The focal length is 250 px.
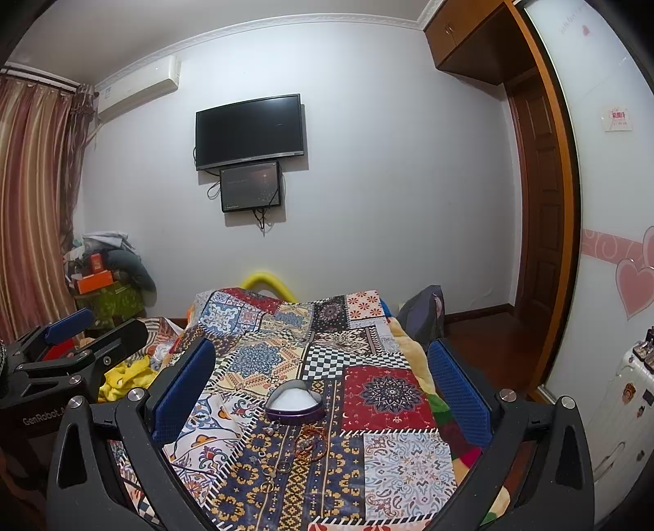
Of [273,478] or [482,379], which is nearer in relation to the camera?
[482,379]

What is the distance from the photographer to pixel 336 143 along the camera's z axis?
4.820 feet

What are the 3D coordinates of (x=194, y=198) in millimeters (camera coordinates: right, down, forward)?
(-849, -491, 1527)

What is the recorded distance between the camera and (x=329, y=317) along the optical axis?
923mm

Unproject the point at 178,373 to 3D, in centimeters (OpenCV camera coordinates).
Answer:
(-5.4, 3.9, 8.0)

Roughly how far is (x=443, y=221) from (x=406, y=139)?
0.622 metres

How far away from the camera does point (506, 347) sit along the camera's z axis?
1.333 meters

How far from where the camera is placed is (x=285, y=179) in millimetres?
1520

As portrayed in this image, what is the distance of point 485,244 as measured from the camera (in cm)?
163.3

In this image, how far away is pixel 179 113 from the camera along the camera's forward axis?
4.494 feet

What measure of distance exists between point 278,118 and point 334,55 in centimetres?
67.1

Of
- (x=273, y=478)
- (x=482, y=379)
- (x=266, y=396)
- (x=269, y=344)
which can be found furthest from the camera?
(x=269, y=344)

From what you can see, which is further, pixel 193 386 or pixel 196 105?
pixel 196 105

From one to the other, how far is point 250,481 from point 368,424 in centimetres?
20.2

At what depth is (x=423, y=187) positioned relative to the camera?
153.4 centimetres

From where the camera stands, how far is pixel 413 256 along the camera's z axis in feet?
5.390

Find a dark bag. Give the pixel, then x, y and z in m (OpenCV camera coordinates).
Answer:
(423, 317), at (0.644, 0.288, 1.447)

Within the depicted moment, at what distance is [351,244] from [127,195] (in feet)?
5.734
